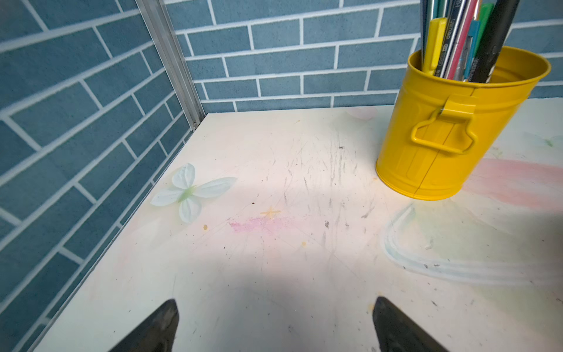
(1) What lateral and vertical jog brings the TCP onto the line toward the pen cup at <450, 118>?
[A] left by 14.0 cm and down by 6.4 cm
[B] right by 14.0 cm and up by 6.4 cm
[C] left by 14.0 cm and up by 6.4 cm
[D] right by 14.0 cm and down by 6.4 cm
Solution: B
(2) How far ahead, along the approach direction, is the pen cup at <450, 118> from the gripper fingers?
[A] 10.1 cm
[B] 15.5 cm
[C] 6.6 cm
Solution: A
